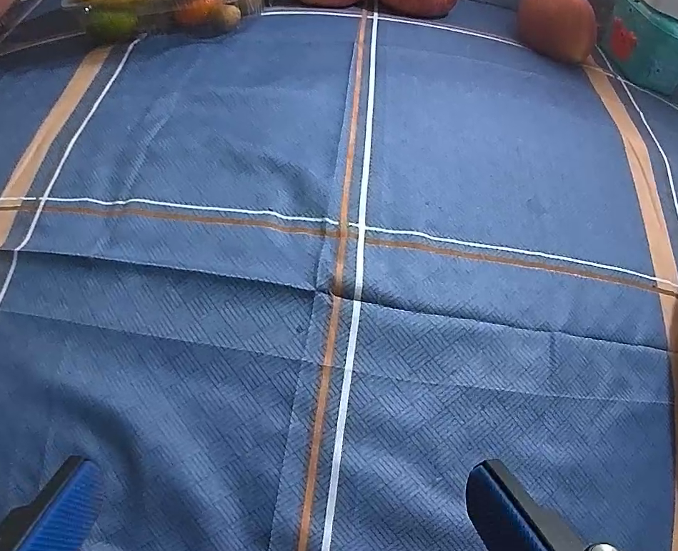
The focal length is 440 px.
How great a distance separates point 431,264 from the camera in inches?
8.51

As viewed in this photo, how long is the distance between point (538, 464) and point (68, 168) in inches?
12.42

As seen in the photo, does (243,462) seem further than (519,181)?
No

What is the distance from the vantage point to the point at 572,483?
167 mm

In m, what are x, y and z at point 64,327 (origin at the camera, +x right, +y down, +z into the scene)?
(-0.138, 0.023, 0.189)

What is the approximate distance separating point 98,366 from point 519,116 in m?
0.299

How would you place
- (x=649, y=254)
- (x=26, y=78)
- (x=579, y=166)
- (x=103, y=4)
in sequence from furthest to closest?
(x=26, y=78), (x=103, y=4), (x=579, y=166), (x=649, y=254)

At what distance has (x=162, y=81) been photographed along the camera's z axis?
281mm

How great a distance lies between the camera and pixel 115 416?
0.559 feet

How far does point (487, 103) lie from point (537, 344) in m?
0.171

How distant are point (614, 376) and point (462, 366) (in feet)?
0.291

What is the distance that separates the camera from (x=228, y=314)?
198 millimetres

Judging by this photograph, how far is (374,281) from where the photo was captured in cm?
20.9

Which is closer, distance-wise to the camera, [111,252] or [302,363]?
[302,363]

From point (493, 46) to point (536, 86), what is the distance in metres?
0.057

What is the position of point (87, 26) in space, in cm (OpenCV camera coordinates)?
(-21.3, -23.5, 30.2)

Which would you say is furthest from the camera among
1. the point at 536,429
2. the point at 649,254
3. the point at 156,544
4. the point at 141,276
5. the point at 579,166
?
the point at 579,166

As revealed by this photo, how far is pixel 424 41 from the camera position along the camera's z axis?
312 mm

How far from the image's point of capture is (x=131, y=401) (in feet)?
0.572

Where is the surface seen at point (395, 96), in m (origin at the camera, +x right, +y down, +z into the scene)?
(0.040, -0.120, 0.275)

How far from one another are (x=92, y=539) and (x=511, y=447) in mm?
191

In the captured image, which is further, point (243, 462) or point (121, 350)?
point (121, 350)

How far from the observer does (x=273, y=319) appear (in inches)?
7.78
